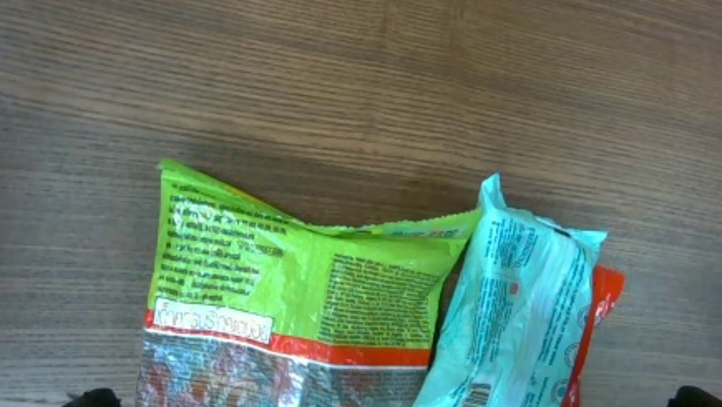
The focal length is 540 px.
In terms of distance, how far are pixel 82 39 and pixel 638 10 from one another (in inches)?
11.18

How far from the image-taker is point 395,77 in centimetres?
26.9

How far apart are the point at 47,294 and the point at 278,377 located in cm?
10.6

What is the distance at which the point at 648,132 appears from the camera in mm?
299

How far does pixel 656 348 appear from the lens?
30.0 centimetres

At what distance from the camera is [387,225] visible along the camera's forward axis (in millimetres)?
244

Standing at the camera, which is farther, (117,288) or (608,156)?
(608,156)

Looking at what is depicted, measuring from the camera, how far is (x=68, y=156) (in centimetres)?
24.1

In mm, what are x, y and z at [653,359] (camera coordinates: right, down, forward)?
(172, 92, 300)

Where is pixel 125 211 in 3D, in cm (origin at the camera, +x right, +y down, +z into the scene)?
(-10.3, 0.4, 24.5)

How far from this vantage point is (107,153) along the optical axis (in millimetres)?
244

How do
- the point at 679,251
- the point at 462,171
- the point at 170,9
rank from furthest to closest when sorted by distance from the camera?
the point at 679,251 → the point at 462,171 → the point at 170,9

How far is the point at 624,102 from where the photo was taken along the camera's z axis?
295 mm

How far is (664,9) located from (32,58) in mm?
323

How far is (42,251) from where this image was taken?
238 mm

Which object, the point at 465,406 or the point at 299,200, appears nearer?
the point at 465,406

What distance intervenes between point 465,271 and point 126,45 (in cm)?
18.0

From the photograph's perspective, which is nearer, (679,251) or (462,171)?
(462,171)

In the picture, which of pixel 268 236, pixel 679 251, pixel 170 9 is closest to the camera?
pixel 268 236

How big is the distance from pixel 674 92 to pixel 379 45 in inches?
6.96

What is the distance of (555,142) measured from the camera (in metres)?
0.29

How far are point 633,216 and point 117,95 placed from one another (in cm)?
27.2

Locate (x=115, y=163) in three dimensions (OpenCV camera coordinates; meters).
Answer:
(-0.107, -0.017, 0.244)
